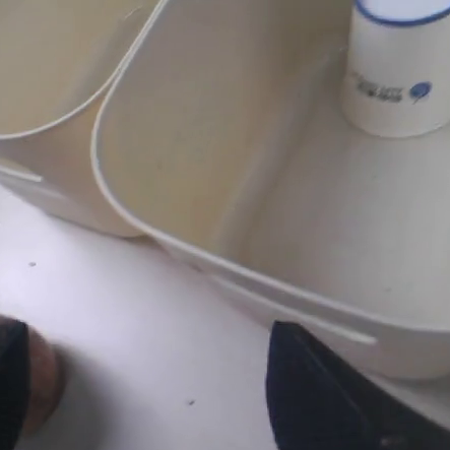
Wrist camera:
Q: Which way, and how far, should the hand shift sideways to be centered on the paper cup at 403,90? Report lengths in mm. Return JSON. Count right as positive.
A: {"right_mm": 143}
Q: What distance along the pointing axis separates the jaws from the paper cup at 403,90? Report lengths in mm. Return JSON.
A: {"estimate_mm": 187}
Q: Which way, up or down in the wrist camera picture, should the jaws move so they point straight at the paper cup at 403,90? Return JSON.
A: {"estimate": "up"}
